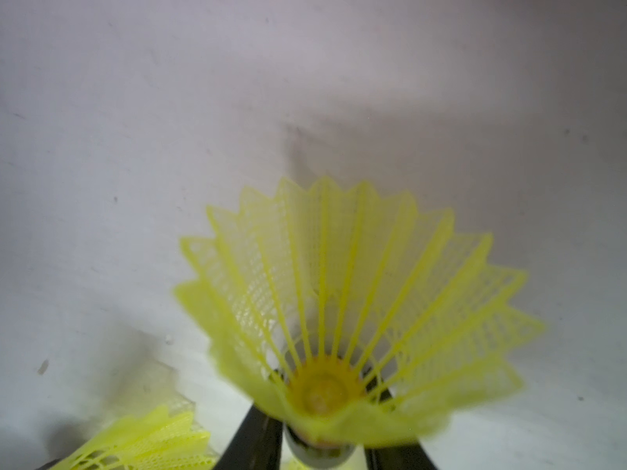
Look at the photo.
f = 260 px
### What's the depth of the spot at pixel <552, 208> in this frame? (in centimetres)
7.7 centimetres

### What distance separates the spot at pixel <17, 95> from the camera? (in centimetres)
7.9 centimetres

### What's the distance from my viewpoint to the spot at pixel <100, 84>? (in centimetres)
7.7 centimetres

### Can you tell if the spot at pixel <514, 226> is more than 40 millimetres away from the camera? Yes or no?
yes

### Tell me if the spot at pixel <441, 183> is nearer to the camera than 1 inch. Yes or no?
no

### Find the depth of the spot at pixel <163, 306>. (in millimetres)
94 millimetres

